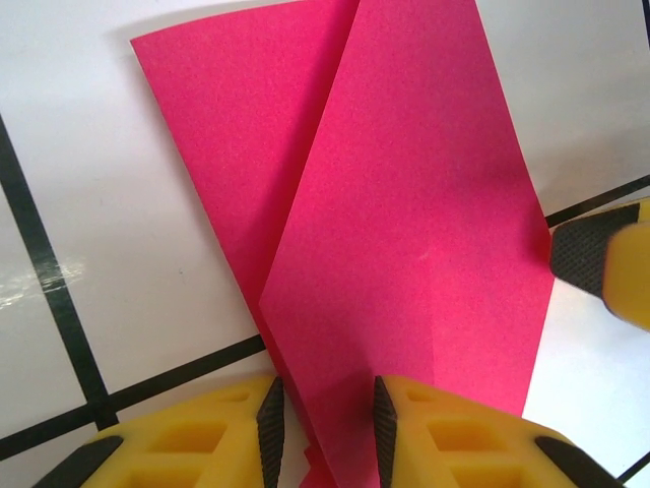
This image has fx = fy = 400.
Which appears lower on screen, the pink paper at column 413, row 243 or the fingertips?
the fingertips

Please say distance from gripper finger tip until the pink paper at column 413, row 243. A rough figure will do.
roughly 4cm

